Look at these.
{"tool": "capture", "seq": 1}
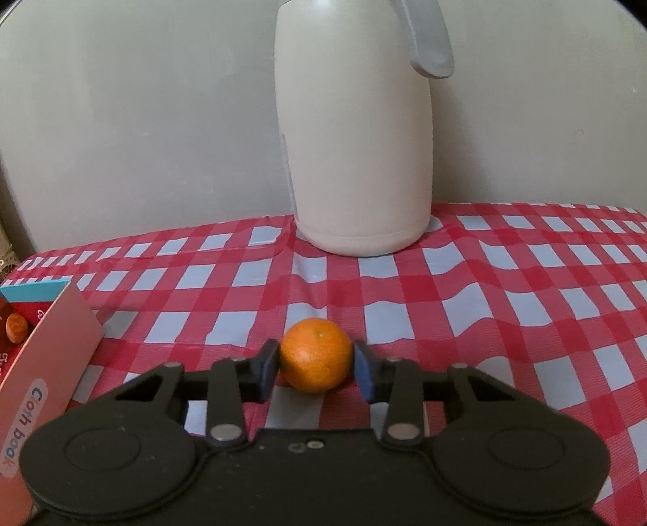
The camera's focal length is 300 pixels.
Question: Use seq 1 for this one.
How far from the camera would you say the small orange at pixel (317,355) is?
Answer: 12.4 cm

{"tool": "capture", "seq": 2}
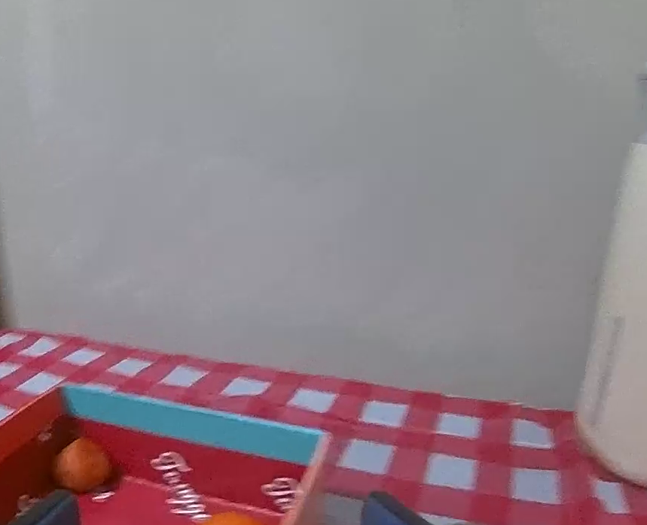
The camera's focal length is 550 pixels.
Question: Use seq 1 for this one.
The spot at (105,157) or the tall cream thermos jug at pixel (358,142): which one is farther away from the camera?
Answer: the spot at (105,157)

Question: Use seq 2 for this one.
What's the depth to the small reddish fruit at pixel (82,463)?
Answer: 28.1 cm

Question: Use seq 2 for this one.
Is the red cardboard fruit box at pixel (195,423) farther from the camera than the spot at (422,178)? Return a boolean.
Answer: false

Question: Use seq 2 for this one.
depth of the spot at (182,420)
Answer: 28.5 cm

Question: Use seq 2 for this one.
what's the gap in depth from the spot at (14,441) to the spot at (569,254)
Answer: 16.9 cm

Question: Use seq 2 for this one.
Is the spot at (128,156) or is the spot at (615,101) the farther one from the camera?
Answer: the spot at (128,156)

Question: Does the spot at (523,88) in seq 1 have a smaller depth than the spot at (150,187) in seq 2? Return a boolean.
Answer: true

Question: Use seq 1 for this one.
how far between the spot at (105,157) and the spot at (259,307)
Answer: 35.5 cm

